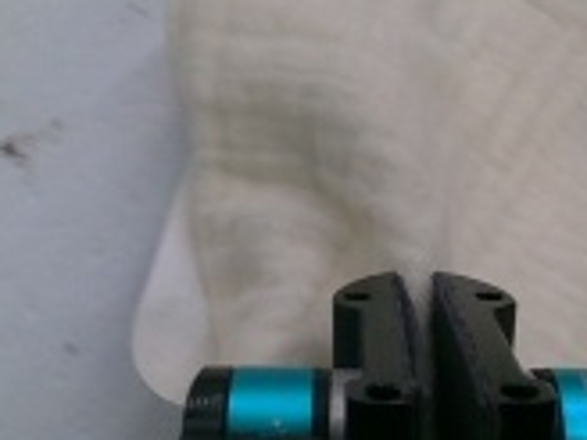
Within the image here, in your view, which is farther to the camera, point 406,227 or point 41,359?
point 41,359

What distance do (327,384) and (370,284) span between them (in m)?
0.02

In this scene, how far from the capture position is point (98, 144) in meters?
0.16

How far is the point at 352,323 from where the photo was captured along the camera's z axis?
93 mm

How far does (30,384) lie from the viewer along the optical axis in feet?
0.44

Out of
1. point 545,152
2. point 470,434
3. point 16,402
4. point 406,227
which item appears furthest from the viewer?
point 545,152

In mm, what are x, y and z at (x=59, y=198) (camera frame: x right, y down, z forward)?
(-45, -4, 153)

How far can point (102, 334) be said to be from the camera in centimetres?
14.0

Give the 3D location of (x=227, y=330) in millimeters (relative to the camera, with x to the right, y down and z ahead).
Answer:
(-10, 17, 115)

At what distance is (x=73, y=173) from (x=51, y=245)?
0.02 metres

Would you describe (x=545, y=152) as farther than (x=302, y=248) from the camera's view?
Yes

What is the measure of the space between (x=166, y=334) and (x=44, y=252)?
0.119 ft

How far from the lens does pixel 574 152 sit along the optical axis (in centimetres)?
16.0

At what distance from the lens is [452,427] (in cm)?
8.3

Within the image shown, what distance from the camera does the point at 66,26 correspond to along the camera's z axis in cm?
17.3

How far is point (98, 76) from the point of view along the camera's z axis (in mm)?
166

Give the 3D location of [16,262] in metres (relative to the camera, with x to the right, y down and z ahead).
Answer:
(-0.051, 0.008, 0.146)

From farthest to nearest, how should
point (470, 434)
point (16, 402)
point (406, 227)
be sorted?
point (16, 402), point (406, 227), point (470, 434)

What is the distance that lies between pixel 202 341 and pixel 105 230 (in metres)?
0.04

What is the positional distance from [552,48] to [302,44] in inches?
3.21

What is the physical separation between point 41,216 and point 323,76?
67 millimetres

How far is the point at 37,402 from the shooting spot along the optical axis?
13.4 centimetres

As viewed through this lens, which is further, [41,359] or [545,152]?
[545,152]
